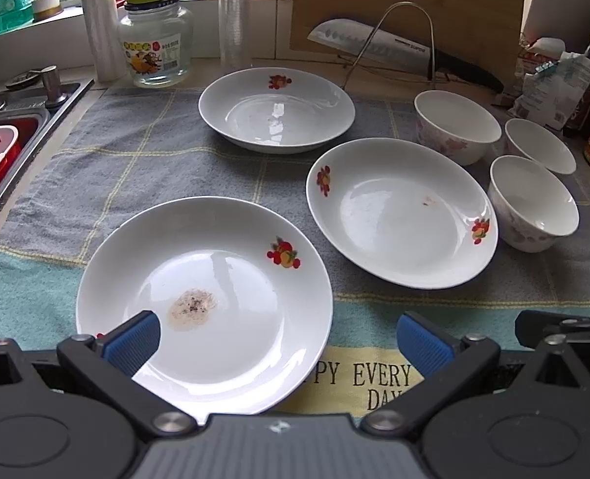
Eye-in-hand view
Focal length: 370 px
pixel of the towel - (147, 164)
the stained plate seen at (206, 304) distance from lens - 26 centimetres.
